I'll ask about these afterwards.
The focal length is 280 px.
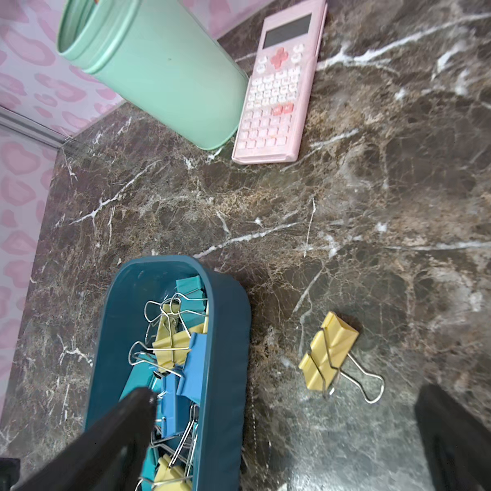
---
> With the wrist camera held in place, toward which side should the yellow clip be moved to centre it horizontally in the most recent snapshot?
left
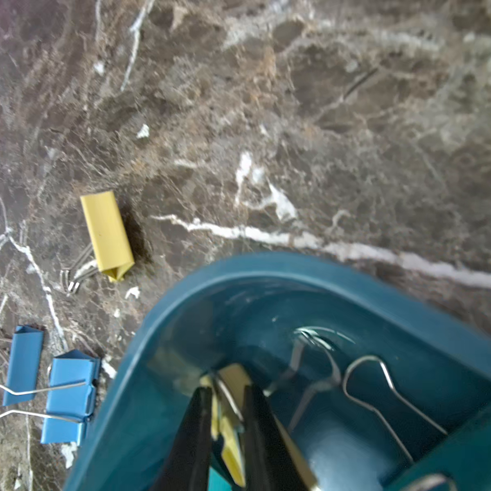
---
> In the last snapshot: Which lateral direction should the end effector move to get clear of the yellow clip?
right
